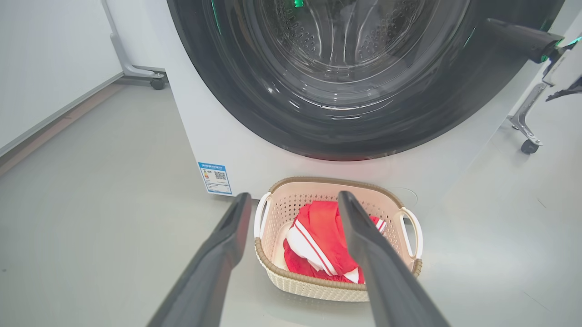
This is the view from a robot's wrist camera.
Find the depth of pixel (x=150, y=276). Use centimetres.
42 centimetres
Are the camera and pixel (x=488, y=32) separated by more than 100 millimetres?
yes
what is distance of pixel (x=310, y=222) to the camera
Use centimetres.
43 centimetres
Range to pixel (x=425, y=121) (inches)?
13 inches
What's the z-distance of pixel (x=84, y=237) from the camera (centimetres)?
43 centimetres
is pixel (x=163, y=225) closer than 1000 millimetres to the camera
yes
